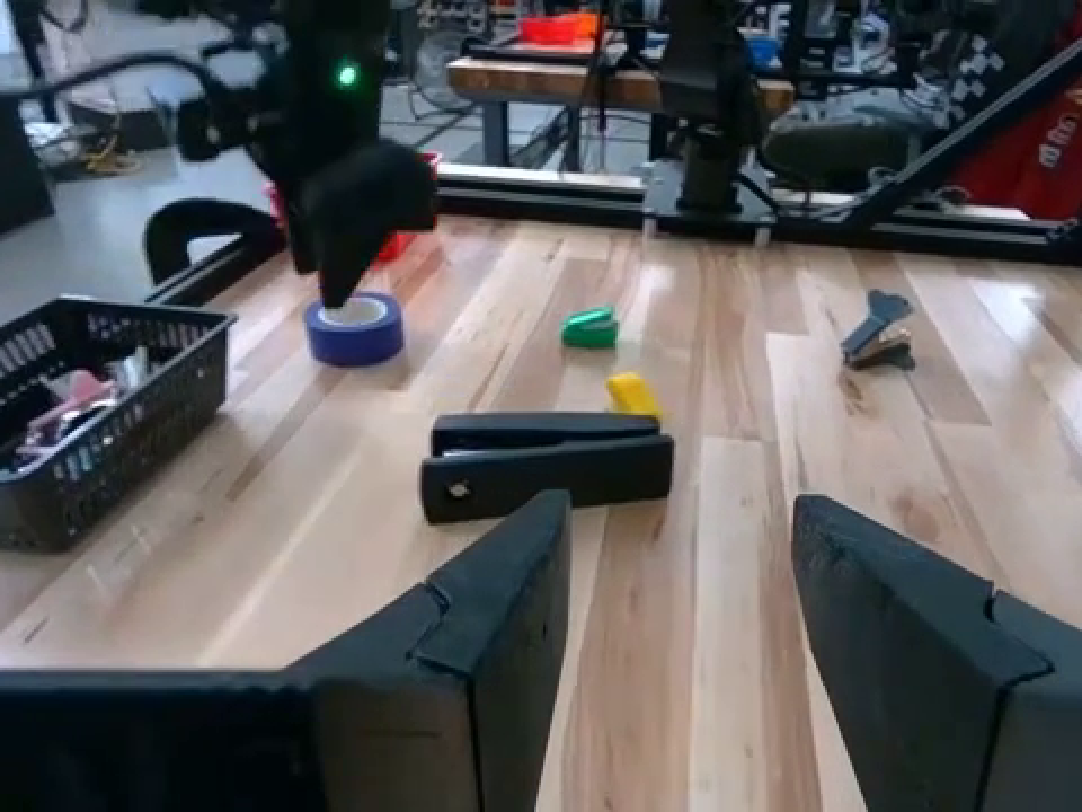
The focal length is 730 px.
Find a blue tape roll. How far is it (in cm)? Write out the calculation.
Pixel: (355, 332)
Opposite edges: (308, 333), (402, 324)
Size in the image = √((402 - 308)² + (333 - 324)²) = 94 px
Physical size ≈ 5.8 cm
Depth = focal length × physical size / size in the image = 730 × 5.8 / 94 = 45.0 cm
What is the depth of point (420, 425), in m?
0.417
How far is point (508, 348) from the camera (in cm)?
50.0
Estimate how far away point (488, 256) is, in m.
0.643
